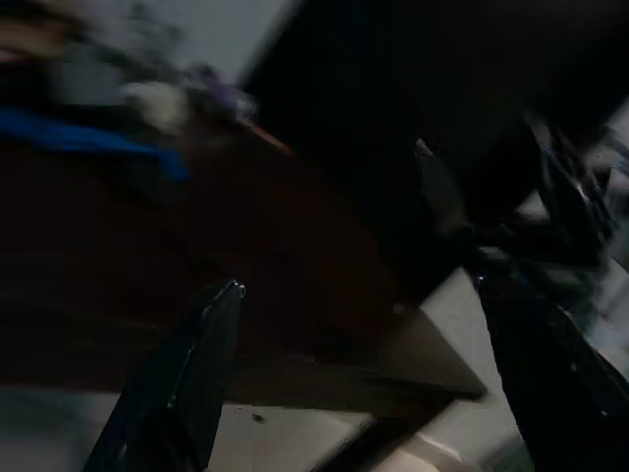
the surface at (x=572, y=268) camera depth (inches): 8.9
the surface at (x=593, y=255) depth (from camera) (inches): 8.8
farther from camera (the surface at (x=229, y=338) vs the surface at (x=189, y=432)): surface at (x=229, y=338)
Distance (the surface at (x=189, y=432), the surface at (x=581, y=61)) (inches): 41.5
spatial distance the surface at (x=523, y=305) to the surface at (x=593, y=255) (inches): 6.8
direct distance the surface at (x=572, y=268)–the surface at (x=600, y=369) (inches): 7.2
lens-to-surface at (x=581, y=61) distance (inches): 33.8
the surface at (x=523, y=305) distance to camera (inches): 3.4
